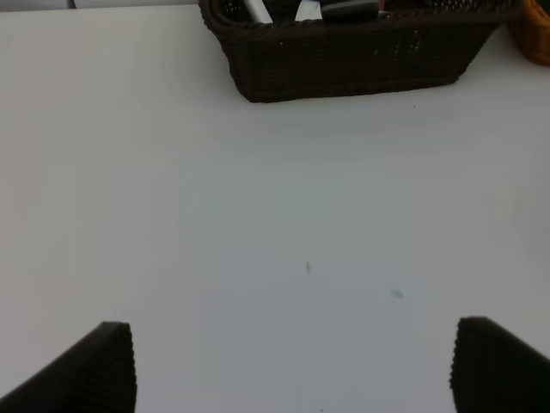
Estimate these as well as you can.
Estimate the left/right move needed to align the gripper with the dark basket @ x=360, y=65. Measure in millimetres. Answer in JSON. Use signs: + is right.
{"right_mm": 71}
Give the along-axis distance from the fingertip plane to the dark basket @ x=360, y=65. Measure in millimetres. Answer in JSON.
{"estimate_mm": 378}
